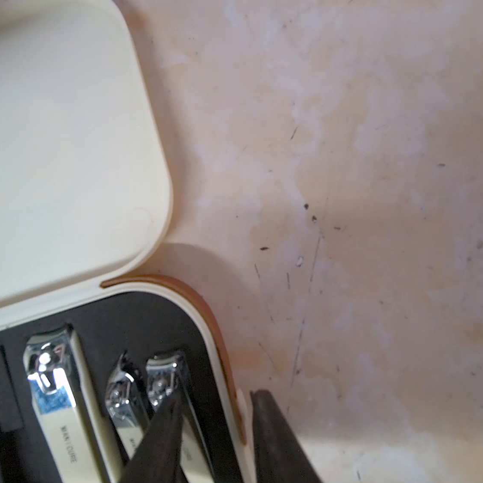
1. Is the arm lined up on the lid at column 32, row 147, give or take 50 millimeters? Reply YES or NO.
NO
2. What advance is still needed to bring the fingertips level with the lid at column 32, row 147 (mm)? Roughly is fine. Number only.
57
